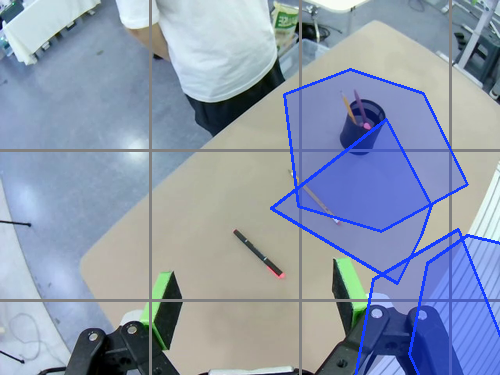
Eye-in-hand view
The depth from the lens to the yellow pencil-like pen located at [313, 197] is 58.4 centimeters.
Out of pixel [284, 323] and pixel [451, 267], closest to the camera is pixel [284, 323].
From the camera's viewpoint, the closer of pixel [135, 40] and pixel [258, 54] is pixel [258, 54].
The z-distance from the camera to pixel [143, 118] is 192.8 centimeters.
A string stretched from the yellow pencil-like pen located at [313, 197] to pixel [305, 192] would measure 2.2 centimeters.
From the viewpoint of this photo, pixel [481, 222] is 64.0 centimeters away.
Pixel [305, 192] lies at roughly 59.4 centimeters from the camera.
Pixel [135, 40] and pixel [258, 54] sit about 224.1 centimeters from each other.
